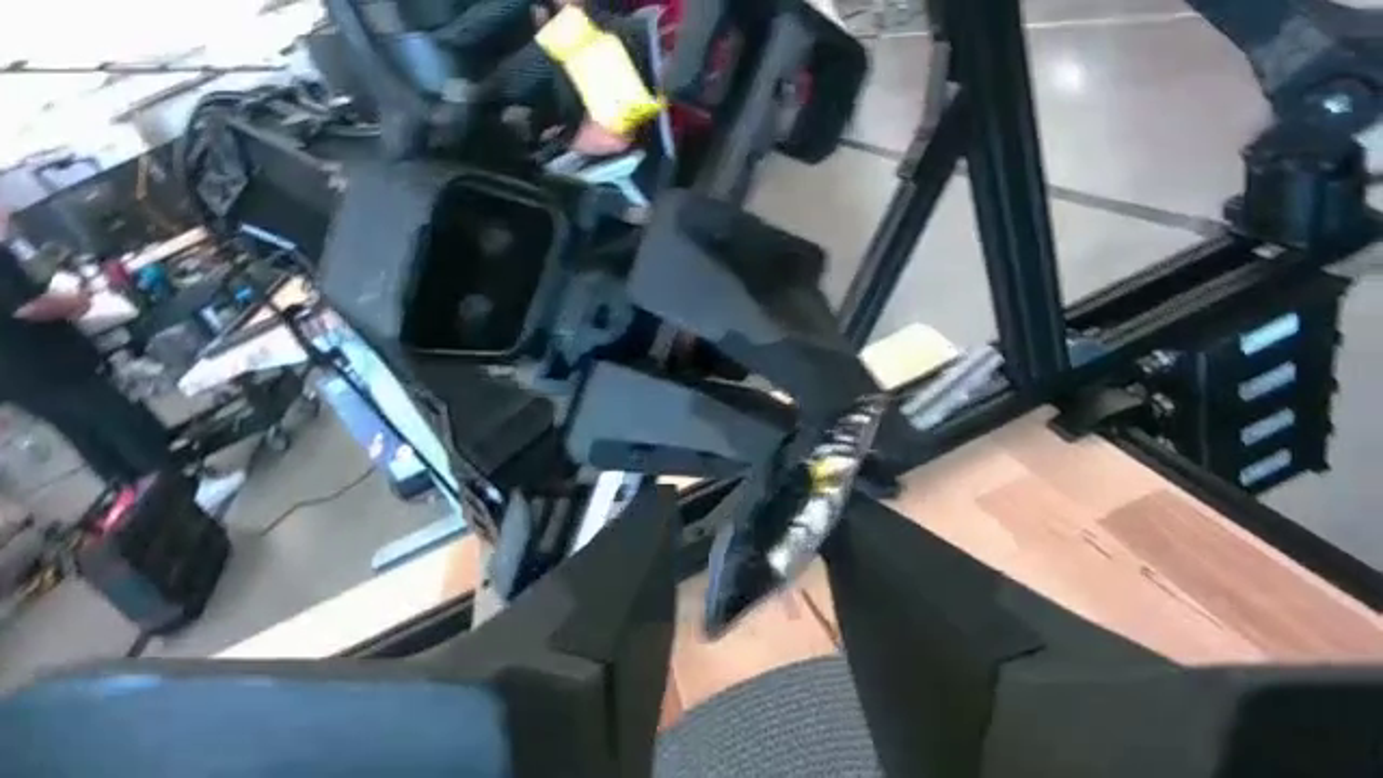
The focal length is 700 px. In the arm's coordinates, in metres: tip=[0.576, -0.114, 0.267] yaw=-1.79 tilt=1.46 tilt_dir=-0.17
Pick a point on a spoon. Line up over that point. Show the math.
Spoon: pixel (804, 495)
Spot straight below the gripper: (774, 546)
Gap right in the picture ≈ 0.007 m
Gap up in the picture ≈ 0.006 m
Picture right, in the arm's axes = (cos(yaw), sin(yaw)) = (cos(-1.79), sin(-1.79)) = (-0.217, -0.976)
Picture up, in the arm's axes = (-sin(yaw), cos(yaw)) = (0.976, -0.217)
Move = gap right × picture right + gap up × picture up = 0.007 × (-0.217, -0.976) + 0.006 × (0.976, -0.217) = (0.004, -0.008) m
Target = tip + move = (0.576, -0.114) + (0.004, -0.008) = (0.580, -0.122) m
Distance to move = √(0.004² + (-0.008)²) = 0.009 m
Lined up before the move (within 0.02 m)? 0.009 < 0.02, so yes
